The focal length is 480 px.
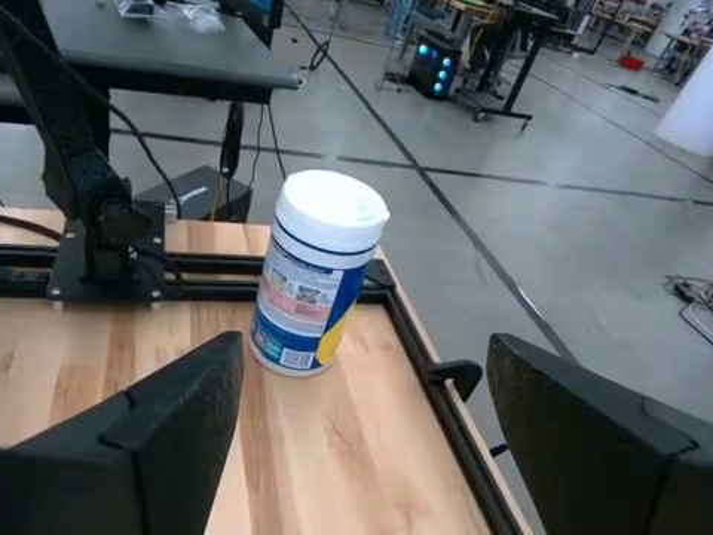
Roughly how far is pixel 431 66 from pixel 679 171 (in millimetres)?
2890

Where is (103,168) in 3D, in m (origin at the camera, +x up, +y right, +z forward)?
(0.099, -0.254, 0.466)

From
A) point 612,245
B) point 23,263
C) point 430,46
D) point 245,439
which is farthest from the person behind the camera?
point 430,46

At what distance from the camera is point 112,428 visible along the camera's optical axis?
0.06 m

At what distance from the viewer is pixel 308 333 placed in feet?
1.66

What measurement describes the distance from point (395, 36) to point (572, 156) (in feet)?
8.45

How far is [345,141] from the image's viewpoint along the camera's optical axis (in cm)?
361.0

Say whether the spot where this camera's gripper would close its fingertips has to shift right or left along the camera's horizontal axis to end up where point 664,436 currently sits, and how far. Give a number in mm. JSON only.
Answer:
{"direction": "right", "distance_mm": 37}

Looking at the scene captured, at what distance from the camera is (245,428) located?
480mm

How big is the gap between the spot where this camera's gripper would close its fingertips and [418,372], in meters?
0.52

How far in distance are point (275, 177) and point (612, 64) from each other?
6.23m

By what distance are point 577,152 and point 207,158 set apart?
12.382 feet

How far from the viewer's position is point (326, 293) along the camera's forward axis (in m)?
0.47

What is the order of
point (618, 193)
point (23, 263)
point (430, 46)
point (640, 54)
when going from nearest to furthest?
point (23, 263)
point (618, 193)
point (430, 46)
point (640, 54)

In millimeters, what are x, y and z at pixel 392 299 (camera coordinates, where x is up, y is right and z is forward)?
(-45, 50, 693)

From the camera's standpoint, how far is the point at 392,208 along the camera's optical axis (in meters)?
2.98

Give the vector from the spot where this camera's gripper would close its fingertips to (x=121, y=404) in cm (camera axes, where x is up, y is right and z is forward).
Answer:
(-0.1, -3.7, -4.2)

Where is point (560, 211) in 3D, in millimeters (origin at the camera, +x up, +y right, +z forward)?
(407, 1487, 3642)

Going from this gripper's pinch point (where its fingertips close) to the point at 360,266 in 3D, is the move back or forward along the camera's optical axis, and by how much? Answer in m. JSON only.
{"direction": "forward", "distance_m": 0.364}

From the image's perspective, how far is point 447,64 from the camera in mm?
4985

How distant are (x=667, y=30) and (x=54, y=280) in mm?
7831

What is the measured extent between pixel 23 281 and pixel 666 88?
312.10 inches

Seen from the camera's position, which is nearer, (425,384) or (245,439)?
(245,439)

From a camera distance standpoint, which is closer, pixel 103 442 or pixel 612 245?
pixel 103 442

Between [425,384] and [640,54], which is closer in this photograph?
[425,384]

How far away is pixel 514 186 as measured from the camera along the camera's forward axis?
12.453ft

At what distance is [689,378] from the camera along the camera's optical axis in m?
2.46
